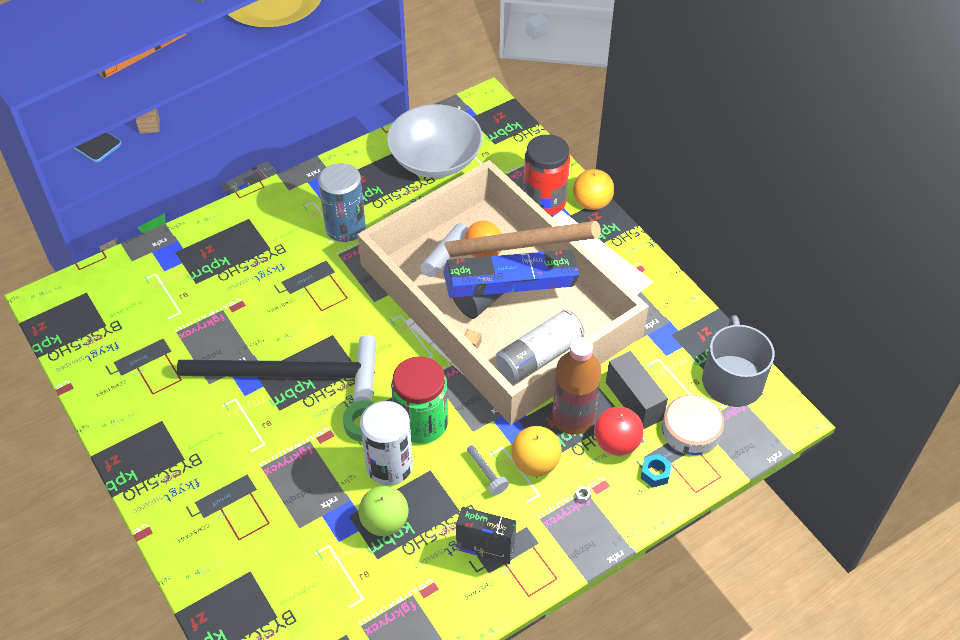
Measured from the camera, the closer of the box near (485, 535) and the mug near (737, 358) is the box.
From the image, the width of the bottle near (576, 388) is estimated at 0.2 feet.
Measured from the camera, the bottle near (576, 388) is 5.5 feet away.
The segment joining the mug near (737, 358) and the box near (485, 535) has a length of 1.7 feet.
